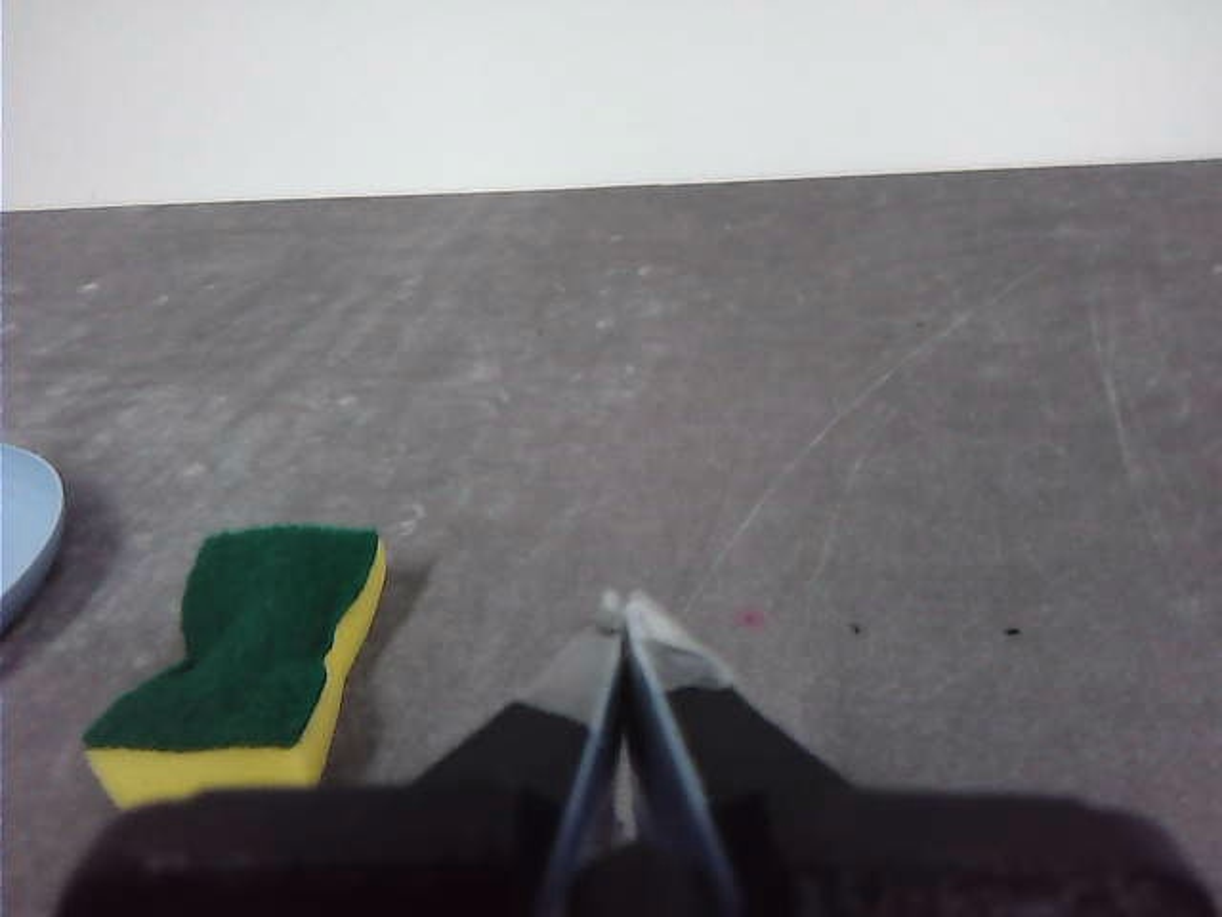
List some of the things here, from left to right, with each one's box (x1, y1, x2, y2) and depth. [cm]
light blue plate: [0, 443, 65, 632]; 39.3 cm
green and yellow sponge: [84, 525, 386, 808]; 29.0 cm

